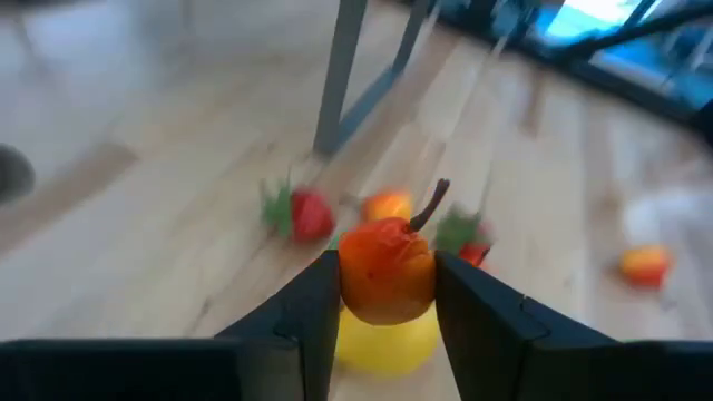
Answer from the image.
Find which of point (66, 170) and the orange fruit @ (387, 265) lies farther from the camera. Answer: The more distant is point (66, 170).
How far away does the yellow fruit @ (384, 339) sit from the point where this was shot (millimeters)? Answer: About 162 mm from the camera.
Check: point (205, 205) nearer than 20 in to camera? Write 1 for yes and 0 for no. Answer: 1
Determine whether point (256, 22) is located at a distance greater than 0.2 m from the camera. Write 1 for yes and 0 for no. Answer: 1
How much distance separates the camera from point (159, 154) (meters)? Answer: Maybe 0.243 m.
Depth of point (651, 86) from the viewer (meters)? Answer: About 0.537 m.
